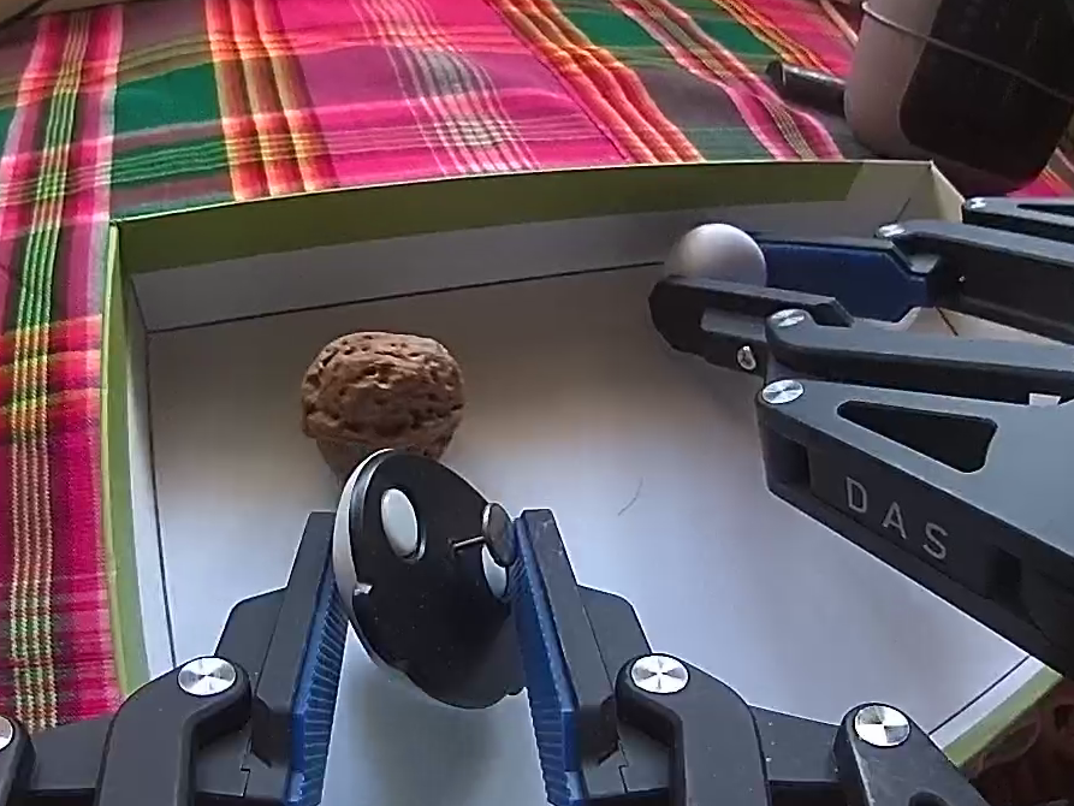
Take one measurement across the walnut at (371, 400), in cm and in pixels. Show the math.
True span ≈ 3.0 cm
Endpoints: (302, 416), (461, 381)
Span in the image = sqrt((461 - 302)^2 + (416 - 381)^2) = 163 px
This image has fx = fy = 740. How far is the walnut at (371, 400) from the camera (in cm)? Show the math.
Depth = focal length * true span / span in the image = 740 * 3.0 / 163 = 13.6 cm
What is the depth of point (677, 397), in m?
0.170
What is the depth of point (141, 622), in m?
0.102
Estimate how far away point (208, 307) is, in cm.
16.4
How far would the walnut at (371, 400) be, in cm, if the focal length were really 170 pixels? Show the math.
Depth = focal length * true span / span in the image = 170 * 3.0 / 163 = 3.1 cm
